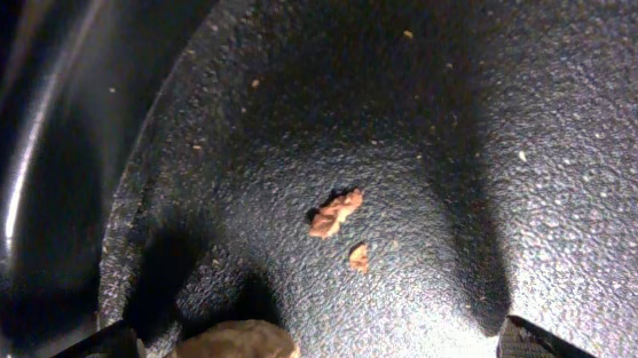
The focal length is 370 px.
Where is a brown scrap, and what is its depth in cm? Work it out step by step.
Location: (332, 215)
Endpoints: (314, 236), (356, 189)
Span in the image = √((356 − 314)² + (236 − 189)²) = 63 px
Physical span ≈ 1.5 cm
Depth = focal length × physical span ÷ span in the image = 370 × 1.5 ÷ 63 = 8.8 cm
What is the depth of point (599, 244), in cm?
9.0
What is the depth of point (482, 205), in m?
0.085
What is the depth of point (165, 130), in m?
0.078
